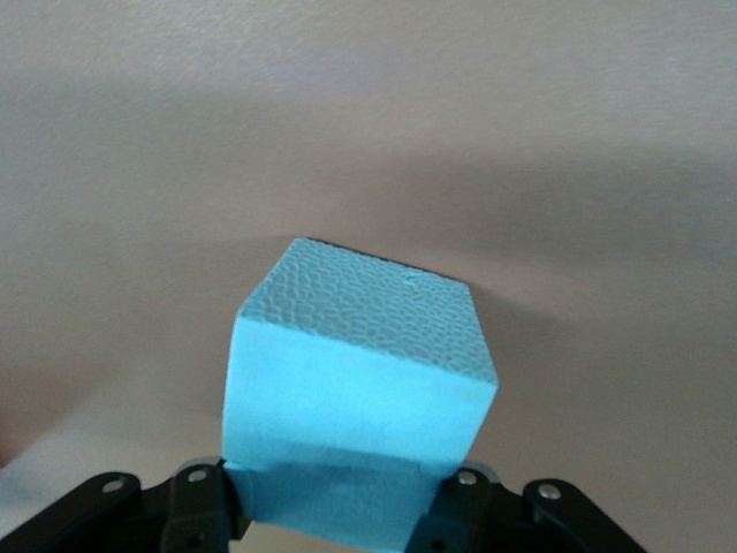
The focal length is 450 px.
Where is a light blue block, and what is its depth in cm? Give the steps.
Location: (362, 385)
Edge pixels: (229, 364), (476, 433)
Size in the image = √((476 - 229)² + (433 - 364)²) = 256 px
Actual size ≈ 5.8 cm
Depth = focal length × actual size / size in the image = 450 × 5.8 / 256 = 10.2 cm
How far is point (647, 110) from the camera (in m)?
0.129
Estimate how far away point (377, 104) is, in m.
0.135
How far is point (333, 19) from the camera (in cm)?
12.7
